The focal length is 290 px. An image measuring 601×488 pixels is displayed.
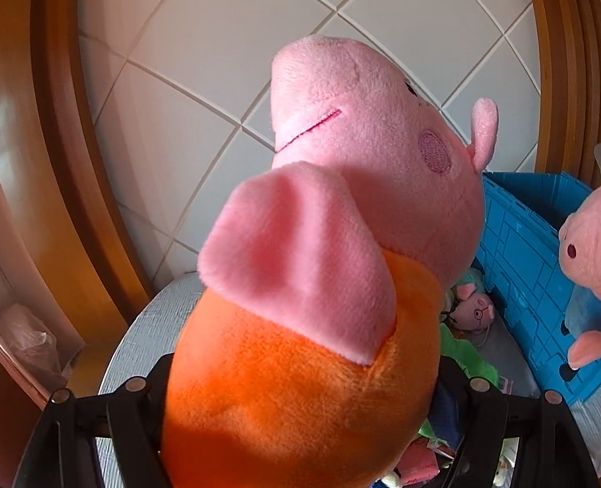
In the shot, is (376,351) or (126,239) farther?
(126,239)

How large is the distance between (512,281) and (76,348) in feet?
5.007

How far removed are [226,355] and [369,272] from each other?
0.043 meters

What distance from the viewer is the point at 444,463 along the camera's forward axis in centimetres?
30.4

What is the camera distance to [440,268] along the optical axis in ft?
0.328

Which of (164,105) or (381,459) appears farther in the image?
(164,105)

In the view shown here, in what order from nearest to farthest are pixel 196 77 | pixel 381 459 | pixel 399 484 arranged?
pixel 381 459 → pixel 399 484 → pixel 196 77

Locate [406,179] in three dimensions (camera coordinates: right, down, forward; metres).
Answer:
(0.038, -0.023, 0.095)

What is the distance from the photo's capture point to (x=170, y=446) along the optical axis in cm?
6.0

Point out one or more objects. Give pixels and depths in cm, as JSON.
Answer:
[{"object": "counter", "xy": [138, 345], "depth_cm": 64.5}, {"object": "orange pig toy", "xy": [300, 401], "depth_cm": 6.3}]

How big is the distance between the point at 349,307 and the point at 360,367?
0.016 metres

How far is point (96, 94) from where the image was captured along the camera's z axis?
59.8cm

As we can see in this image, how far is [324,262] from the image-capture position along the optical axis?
0.070 metres

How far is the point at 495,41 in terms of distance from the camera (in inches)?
23.28

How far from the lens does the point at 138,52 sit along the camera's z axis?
22.21 inches

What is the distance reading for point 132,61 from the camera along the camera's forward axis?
0.574 meters

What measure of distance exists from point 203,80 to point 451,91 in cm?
71.9

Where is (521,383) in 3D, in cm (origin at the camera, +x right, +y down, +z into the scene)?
(46.5, 29.2, 40.9)
